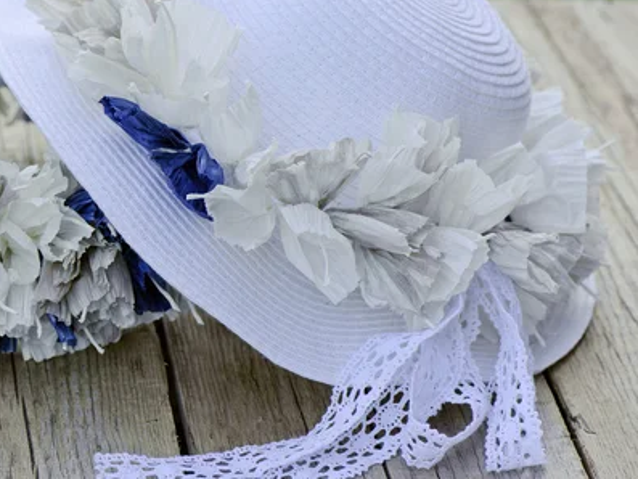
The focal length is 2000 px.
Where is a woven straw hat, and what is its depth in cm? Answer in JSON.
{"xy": [317, 94], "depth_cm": 99.8}
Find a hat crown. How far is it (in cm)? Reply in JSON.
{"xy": [363, 36], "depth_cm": 100.5}
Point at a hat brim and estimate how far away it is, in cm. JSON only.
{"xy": [192, 238], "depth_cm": 98.8}
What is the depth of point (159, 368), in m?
1.064
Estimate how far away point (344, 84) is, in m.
0.999
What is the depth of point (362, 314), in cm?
101.0
